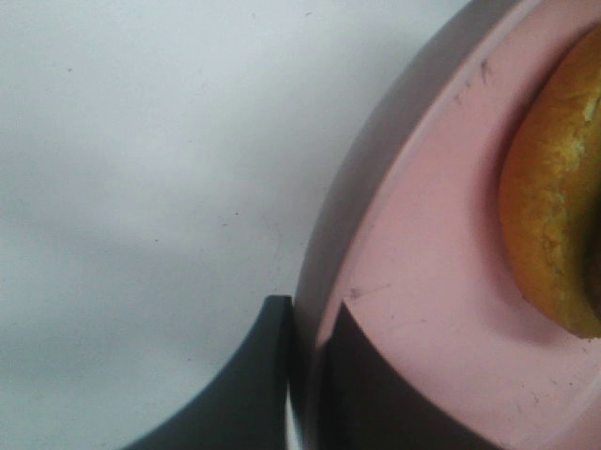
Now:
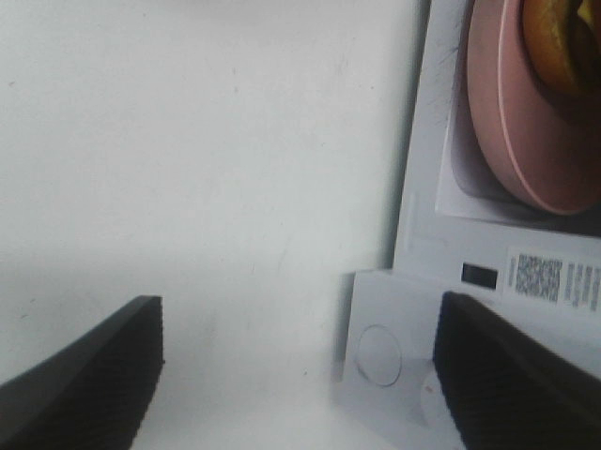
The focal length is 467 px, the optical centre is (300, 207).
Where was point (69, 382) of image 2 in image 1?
on the gripper
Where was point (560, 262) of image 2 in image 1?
out of view
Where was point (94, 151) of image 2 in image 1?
[331, 101]
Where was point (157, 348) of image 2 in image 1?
on the gripper
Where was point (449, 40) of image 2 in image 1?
out of view
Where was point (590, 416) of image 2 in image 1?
on the gripper
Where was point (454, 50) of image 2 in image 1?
out of view
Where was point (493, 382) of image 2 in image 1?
on the gripper
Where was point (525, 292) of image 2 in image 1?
out of view
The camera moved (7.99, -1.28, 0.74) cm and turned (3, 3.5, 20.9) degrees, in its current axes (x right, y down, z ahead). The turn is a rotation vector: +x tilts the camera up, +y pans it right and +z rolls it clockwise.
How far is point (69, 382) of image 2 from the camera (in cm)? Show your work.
In image 1: it moves with the camera, so can't triangulate
Depth ≈ 7.7 cm
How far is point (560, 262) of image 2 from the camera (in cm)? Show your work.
In image 1: out of view, so can't triangulate
Depth ≈ 20.9 cm
